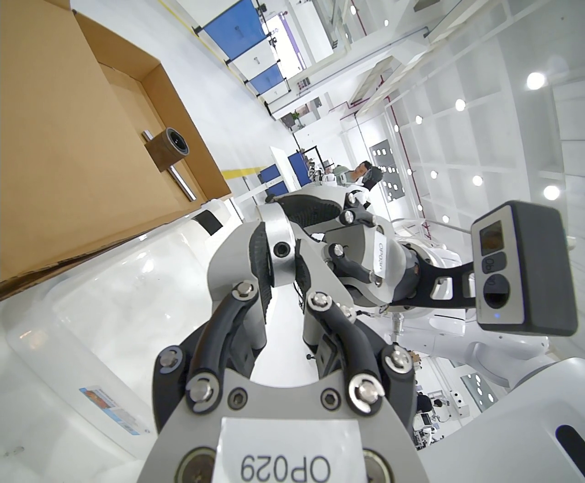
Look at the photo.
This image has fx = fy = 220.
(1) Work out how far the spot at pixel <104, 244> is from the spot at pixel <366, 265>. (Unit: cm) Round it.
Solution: ~21 cm
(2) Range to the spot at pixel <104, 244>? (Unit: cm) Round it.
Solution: ~18 cm
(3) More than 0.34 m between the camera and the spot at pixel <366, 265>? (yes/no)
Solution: No
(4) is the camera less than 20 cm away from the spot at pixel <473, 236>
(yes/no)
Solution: Yes
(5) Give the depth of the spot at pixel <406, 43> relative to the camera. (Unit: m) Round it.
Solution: ~4.26 m
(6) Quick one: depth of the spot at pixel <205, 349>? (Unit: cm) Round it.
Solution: ~7 cm
